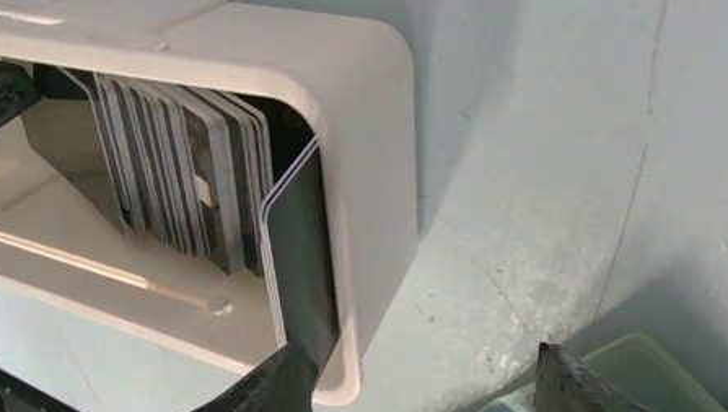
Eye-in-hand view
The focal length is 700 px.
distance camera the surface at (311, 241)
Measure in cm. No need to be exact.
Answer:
16
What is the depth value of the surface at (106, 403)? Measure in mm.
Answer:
409
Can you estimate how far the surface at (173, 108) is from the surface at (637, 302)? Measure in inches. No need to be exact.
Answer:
6
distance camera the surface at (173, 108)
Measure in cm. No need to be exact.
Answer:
20
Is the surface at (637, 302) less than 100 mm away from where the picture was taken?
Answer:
no
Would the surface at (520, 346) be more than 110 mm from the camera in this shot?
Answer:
yes
